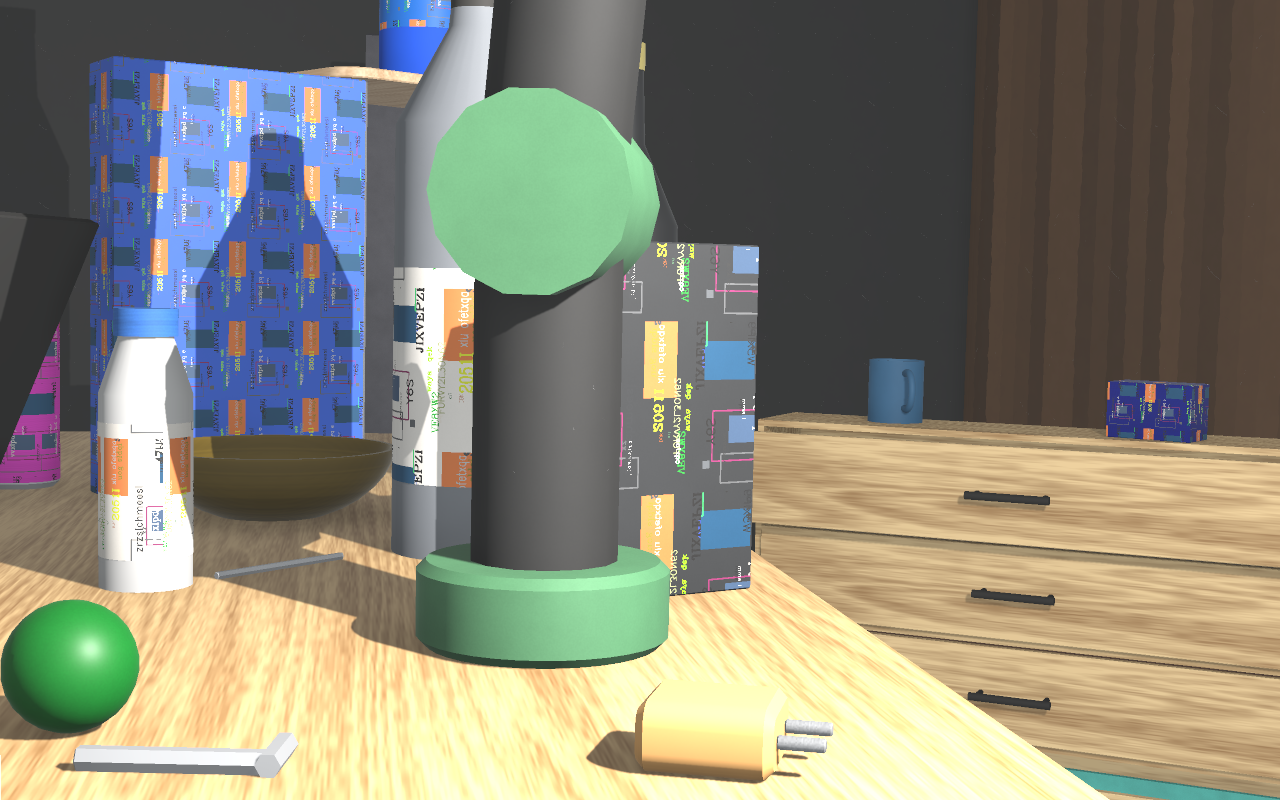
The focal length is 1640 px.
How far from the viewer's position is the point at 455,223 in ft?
2.068

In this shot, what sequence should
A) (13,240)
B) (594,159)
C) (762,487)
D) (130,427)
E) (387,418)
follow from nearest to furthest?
(594,159), (130,427), (13,240), (762,487), (387,418)

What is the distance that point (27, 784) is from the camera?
47.8 cm

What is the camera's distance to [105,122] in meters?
1.068

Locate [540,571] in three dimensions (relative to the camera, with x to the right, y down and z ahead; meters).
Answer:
(-0.039, 0.068, 0.647)

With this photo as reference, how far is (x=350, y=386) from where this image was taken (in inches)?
45.80

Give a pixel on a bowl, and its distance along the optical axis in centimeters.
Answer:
[284, 478], 95.9 centimeters

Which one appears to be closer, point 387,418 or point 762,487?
point 762,487

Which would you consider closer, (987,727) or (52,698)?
(52,698)

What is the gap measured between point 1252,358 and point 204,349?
2951mm

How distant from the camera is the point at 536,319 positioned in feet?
2.106

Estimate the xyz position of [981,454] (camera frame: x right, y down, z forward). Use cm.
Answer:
(45.4, 7.2, 217.9)

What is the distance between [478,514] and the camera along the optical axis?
66.2 cm

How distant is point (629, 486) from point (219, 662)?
8.52 inches

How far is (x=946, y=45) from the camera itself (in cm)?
456.7

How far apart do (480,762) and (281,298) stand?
676mm

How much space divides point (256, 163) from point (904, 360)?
1.474 meters

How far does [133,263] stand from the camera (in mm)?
1068
